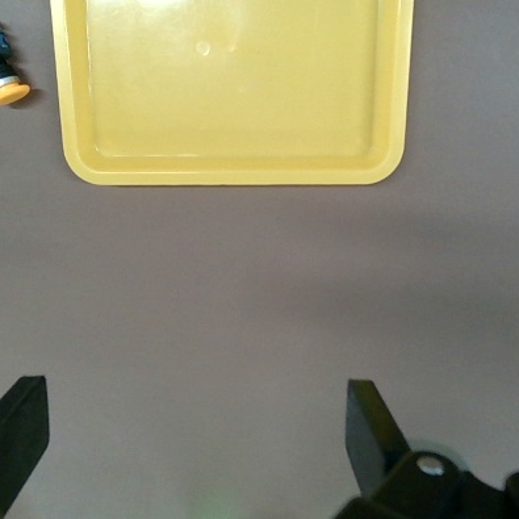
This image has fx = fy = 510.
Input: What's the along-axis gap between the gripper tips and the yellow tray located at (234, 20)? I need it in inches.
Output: about 13.9 inches
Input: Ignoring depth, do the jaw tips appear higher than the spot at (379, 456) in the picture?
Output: yes
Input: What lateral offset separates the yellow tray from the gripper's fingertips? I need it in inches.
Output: right 0.5 inches
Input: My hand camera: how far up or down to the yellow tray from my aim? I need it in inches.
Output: up 7.9 inches
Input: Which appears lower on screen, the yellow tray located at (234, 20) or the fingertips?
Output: the fingertips
